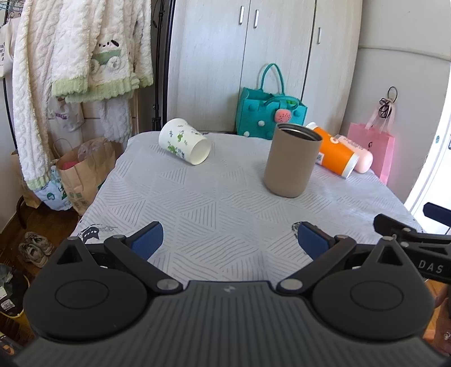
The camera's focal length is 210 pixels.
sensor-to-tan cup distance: 279 mm.
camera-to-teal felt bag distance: 842 mm.
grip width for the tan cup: 71 mm.
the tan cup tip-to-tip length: 114 mm.
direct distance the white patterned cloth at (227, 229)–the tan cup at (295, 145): 145 mm.
